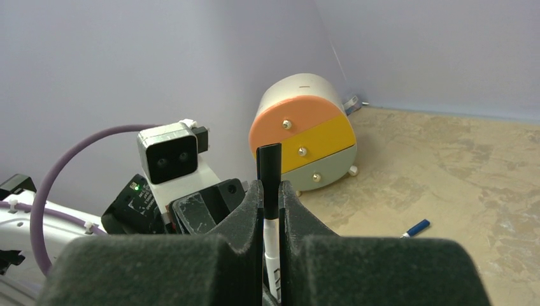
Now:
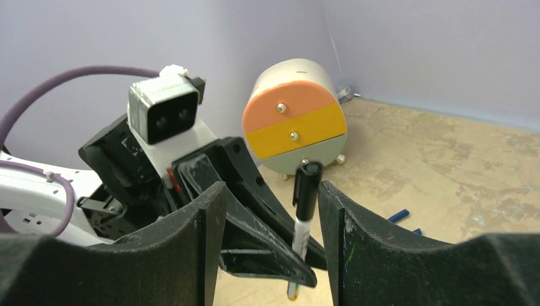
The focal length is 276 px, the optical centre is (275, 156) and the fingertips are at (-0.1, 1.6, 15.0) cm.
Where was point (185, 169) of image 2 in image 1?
[177, 205]
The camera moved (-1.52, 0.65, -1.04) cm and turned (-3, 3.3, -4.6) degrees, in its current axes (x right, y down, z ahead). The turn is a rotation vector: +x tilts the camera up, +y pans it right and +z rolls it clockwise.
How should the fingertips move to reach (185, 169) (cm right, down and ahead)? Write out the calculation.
Match in image 1: (177, 205)
Lens distortion: small
Without the rotation = (177, 205) rotated by (3, -3.3, 4.6) degrees = (156, 182)
Parallax in x = 156 − 185 = -29 px
Pixels from centre = 156 − 275 = -119 px
Depth = (focal length × move right − pixels from centre × move ahead) ÷ parallax = (276 × (-1.52) − (-119) × (-1.04)) ÷ (-29) = (-419.52 − 123.76) ÷ (-29) = -543.28 ÷ (-29) = 18.7 cm
Right of the camera = (x − centre x) × depth ÷ focal length = (185 − 275) × 18.7 ÷ 276 = -6.1 cm
Down from the camera = (y − centre y) × depth ÷ focal length = (169 − 156) × 18.7 ÷ 276 = 0.9 cm
Offset = (right, down, depth) − fingertips = (-6.1, 0.9, 18.7) − (-0.1, 1.6, 15.0) = (-6.0, -0.7, 3.7) cm
Between the fingers? no
